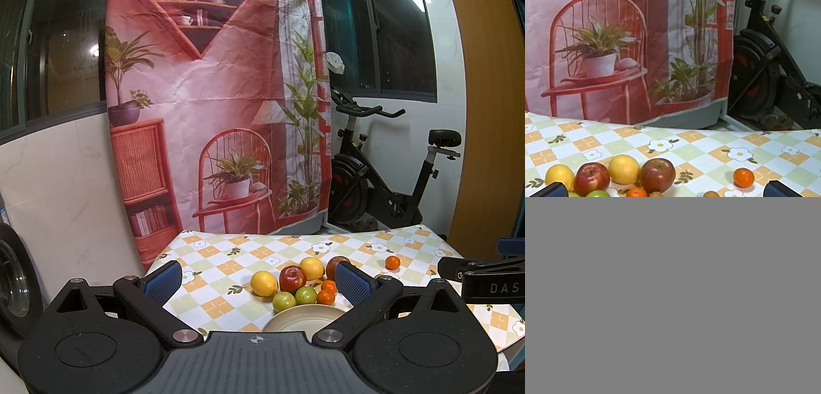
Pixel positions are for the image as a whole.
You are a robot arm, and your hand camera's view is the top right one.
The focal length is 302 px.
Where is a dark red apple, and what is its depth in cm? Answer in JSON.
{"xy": [657, 175], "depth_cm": 51.2}
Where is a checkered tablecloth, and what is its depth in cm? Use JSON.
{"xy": [779, 154], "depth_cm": 63.8}
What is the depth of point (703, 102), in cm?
154.4
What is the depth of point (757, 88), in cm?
155.9
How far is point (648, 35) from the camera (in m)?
1.232
